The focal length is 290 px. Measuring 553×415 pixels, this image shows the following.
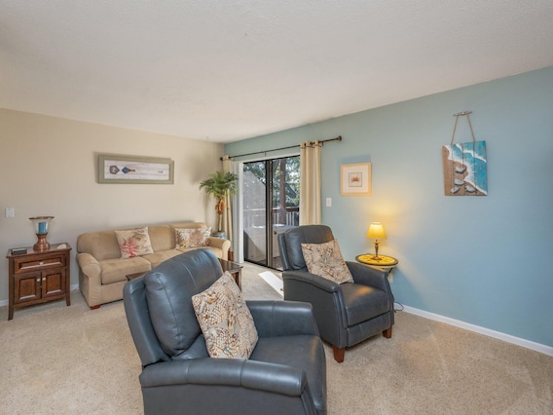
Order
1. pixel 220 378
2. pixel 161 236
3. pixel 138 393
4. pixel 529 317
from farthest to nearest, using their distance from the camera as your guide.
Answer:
pixel 161 236 > pixel 529 317 > pixel 138 393 > pixel 220 378

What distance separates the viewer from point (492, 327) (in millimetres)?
2788

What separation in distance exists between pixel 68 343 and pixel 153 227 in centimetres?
216

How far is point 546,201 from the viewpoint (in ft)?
8.19

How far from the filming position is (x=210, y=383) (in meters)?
1.22

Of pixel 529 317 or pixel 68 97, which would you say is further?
pixel 68 97

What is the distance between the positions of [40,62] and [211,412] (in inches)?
111

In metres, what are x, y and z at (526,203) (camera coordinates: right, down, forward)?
(2.21, -0.04, 2.58)

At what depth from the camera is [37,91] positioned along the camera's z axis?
9.39ft

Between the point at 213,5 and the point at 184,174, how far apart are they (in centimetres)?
388

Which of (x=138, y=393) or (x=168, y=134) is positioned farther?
(x=168, y=134)

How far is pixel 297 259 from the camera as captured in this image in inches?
114

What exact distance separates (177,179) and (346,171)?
3.02 m

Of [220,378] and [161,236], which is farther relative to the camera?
[161,236]

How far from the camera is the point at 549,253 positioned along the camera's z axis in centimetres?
250

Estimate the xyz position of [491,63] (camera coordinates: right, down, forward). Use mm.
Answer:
(1767, -1184, 2394)

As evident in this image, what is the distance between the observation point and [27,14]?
5.49 feet

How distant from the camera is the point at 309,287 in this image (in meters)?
2.59

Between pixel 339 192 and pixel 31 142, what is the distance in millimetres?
4091

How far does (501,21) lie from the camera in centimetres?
183

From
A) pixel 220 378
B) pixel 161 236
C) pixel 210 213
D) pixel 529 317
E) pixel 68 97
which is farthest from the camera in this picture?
pixel 210 213

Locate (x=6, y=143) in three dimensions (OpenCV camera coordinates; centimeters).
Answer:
(-334, -79, 344)

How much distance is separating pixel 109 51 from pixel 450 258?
3.62 meters
